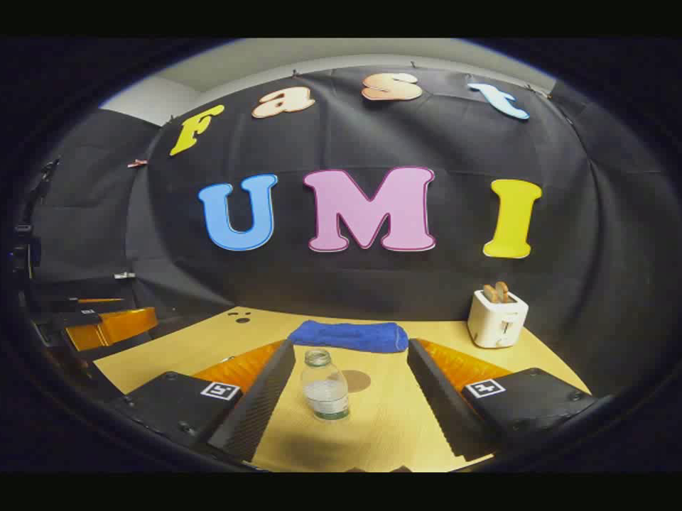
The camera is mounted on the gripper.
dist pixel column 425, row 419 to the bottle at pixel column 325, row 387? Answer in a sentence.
The estimated distance from the bottle at pixel column 325, row 387 to pixel column 425, row 419 is 236 millimetres.
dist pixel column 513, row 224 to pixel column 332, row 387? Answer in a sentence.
The estimated distance from pixel column 332, row 387 to pixel column 513, row 224 is 740 millimetres.
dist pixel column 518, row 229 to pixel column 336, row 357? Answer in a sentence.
The estimated distance from pixel column 336, row 357 to pixel column 518, row 229 is 746 millimetres.
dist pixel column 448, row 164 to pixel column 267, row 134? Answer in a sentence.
The estimated distance from pixel column 267, row 134 to pixel column 448, row 164 is 647 millimetres.
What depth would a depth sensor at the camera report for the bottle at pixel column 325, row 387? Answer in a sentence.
The bottle at pixel column 325, row 387 has a depth from the camera of 271 millimetres.
